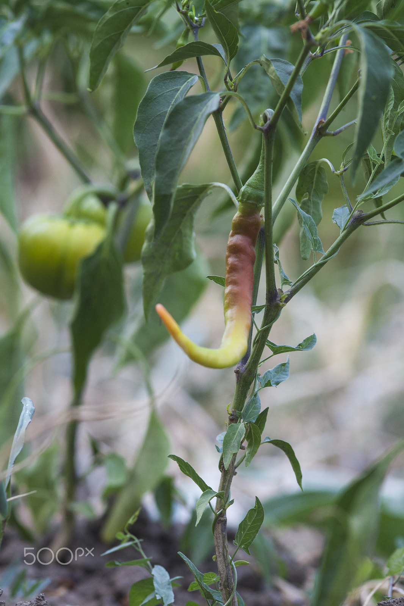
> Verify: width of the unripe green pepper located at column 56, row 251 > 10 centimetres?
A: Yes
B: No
B: No
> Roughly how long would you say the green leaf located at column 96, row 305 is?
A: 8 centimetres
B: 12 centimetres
B: 12 centimetres
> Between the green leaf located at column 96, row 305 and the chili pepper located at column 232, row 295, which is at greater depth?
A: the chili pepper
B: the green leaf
B: the green leaf
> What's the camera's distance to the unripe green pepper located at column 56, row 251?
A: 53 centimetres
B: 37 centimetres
A: 53 centimetres
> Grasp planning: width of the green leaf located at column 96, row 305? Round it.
4 centimetres.
